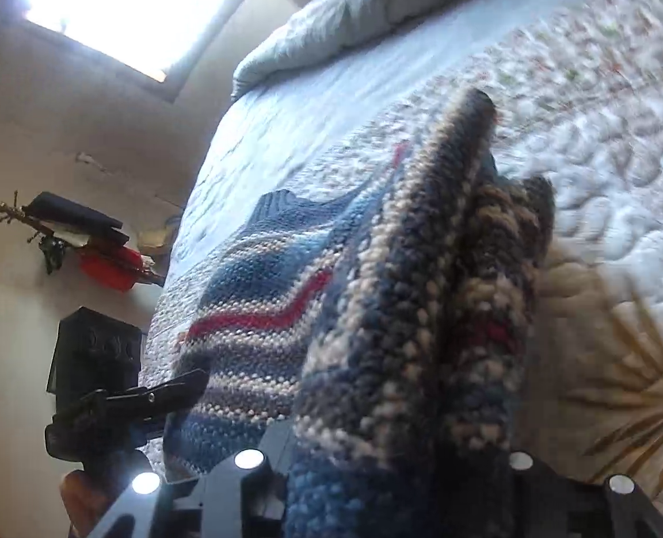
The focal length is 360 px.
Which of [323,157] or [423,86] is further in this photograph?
[323,157]

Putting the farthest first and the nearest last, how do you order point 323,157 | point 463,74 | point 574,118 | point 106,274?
point 106,274
point 323,157
point 463,74
point 574,118

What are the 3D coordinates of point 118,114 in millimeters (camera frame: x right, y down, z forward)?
(-1366, -999, 1779)

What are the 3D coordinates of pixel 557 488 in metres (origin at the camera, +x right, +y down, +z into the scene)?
(0.049, 0.048, 0.055)

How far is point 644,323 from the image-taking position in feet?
0.34

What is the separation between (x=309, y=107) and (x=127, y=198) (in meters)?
2.42

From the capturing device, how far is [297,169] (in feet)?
1.54

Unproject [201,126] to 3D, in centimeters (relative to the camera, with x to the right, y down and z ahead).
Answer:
(-80.5, -86.9, 191.6)

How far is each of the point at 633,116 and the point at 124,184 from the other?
2.79 meters

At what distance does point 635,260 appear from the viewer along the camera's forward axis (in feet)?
0.39

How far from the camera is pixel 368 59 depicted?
0.45 meters

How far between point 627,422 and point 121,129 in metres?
2.53

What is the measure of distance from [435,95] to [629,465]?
1.045ft

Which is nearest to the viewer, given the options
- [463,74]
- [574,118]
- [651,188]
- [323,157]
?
[651,188]

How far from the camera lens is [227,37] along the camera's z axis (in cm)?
146.6

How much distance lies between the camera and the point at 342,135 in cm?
40.7

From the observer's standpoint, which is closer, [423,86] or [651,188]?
[651,188]

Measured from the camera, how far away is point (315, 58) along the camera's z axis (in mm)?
611

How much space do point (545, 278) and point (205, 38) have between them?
194.5 centimetres

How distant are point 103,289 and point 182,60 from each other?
1505 mm

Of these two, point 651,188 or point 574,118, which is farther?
point 574,118

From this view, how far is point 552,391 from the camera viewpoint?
0.419 feet

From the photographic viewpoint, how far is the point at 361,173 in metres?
0.31
